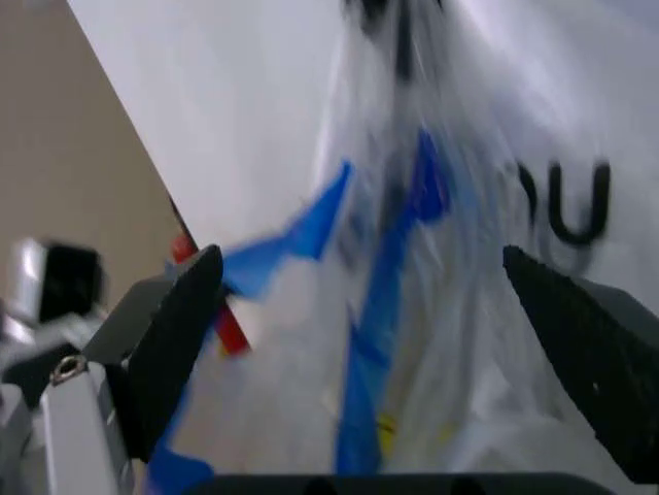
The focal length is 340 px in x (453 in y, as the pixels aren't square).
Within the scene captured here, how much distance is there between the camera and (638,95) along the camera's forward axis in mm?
144

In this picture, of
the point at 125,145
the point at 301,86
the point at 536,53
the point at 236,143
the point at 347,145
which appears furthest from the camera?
the point at 125,145

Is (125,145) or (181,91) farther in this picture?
(125,145)

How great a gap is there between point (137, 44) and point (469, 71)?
1.964 ft

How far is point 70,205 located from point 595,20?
2204 millimetres

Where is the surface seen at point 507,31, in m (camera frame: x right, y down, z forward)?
(0.101, -0.092, 0.185)

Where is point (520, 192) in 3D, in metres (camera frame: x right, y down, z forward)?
(0.115, -0.026, 0.196)

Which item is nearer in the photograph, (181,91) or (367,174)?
(367,174)

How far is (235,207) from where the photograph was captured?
2.064ft

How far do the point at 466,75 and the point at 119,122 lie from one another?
2.127 metres

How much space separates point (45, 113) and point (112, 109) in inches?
11.63

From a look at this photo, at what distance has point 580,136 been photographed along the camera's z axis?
0.159 m

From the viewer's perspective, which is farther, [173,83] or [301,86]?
[173,83]

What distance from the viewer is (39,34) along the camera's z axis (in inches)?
64.85

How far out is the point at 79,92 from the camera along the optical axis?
69.19 inches

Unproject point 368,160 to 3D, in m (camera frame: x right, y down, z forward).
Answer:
(0.032, -0.053, 0.257)

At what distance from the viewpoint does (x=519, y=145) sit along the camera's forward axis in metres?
0.192

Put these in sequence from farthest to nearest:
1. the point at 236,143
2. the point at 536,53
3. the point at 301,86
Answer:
1. the point at 236,143
2. the point at 301,86
3. the point at 536,53

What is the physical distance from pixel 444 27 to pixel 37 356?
0.935 feet

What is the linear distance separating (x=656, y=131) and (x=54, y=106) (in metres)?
2.254

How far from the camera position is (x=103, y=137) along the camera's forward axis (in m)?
1.832

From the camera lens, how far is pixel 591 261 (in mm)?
164

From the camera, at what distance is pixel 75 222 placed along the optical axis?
5.869ft
